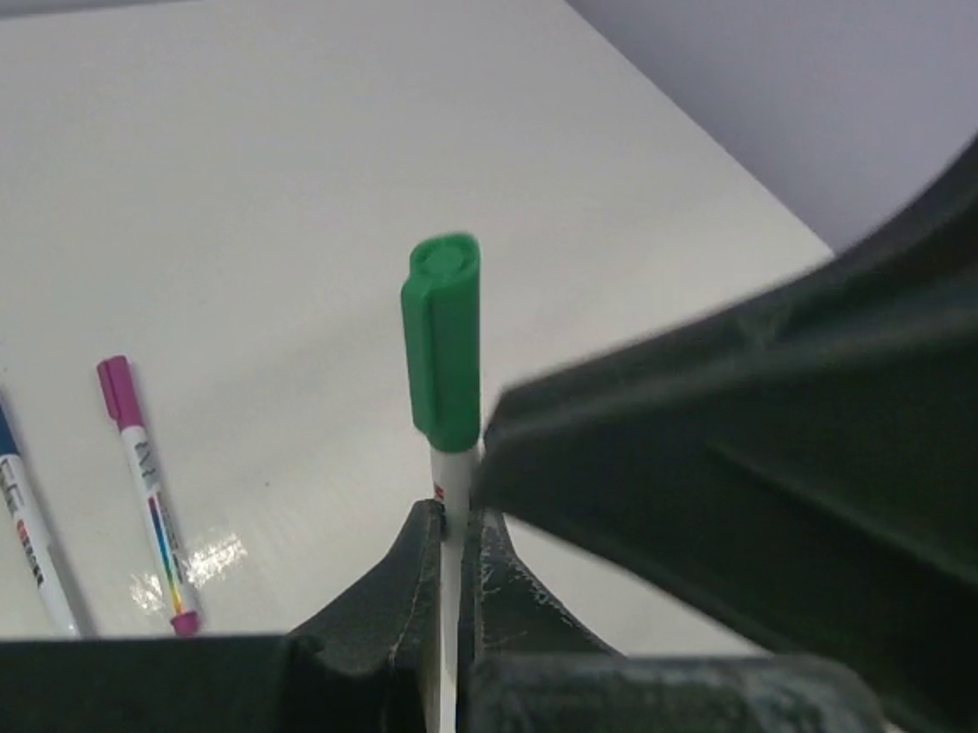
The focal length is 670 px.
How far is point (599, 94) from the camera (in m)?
0.593
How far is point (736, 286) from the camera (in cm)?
50.5
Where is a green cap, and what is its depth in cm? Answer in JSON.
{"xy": [441, 293], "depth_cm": 10.4}
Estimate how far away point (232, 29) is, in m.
0.493
